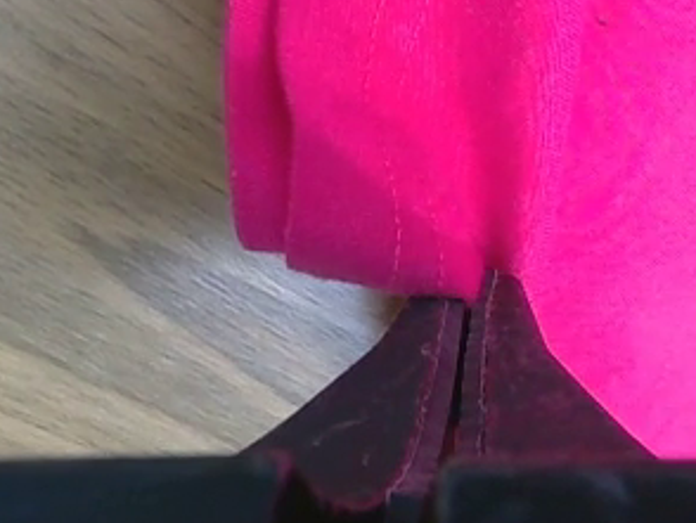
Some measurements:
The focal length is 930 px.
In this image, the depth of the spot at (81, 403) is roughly 16.7 cm.
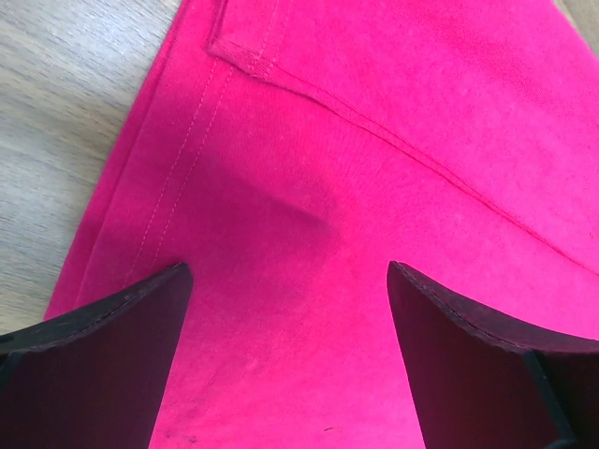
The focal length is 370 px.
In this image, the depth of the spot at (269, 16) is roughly 13.1 cm.
